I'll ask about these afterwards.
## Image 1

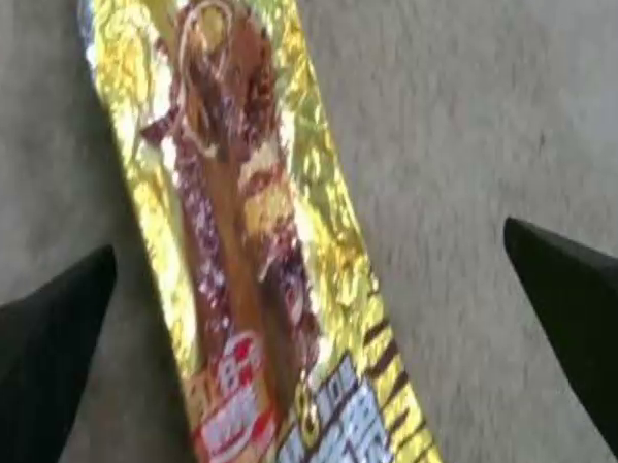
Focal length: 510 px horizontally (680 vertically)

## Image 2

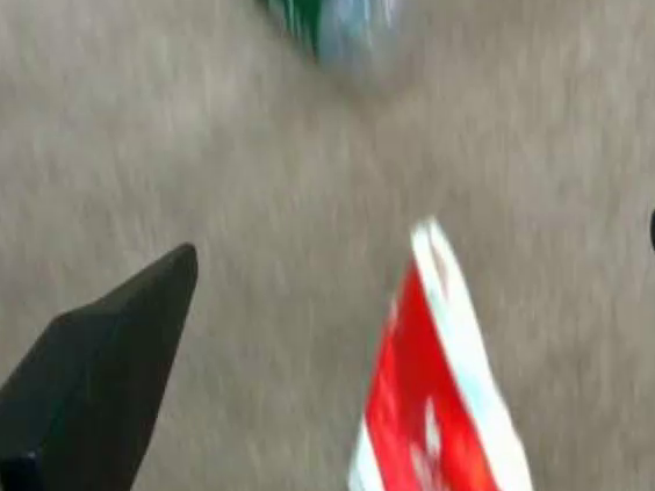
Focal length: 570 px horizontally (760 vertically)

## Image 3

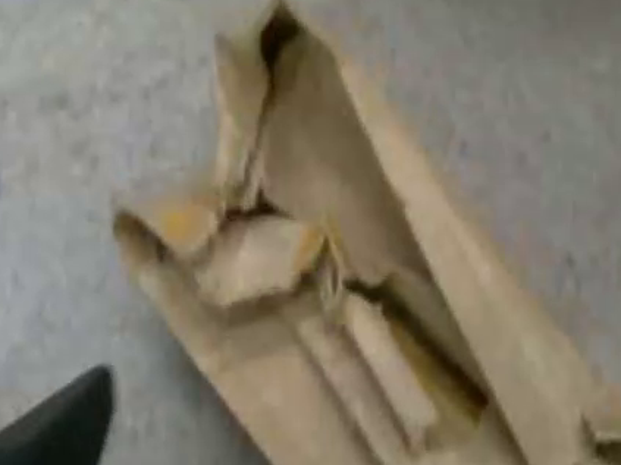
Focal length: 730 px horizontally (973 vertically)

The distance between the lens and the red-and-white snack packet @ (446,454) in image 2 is 23 centimetres.
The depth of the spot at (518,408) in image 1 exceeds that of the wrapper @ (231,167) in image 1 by 6 centimetres.
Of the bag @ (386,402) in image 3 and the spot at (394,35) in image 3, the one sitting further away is the spot at (394,35) in image 3.
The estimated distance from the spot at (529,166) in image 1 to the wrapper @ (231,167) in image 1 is 16 centimetres.
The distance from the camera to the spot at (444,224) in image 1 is 19 centimetres.
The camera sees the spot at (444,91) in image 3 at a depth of 24 centimetres.
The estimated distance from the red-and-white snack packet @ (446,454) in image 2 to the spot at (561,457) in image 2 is 9 centimetres.
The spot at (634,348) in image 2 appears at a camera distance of 31 centimetres.
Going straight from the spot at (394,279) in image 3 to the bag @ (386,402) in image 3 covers 2 centimetres.
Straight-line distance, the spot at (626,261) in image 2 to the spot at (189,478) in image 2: 25 centimetres.
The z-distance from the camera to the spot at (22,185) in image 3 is 21 centimetres.
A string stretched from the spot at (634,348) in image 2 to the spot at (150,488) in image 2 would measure 26 centimetres.
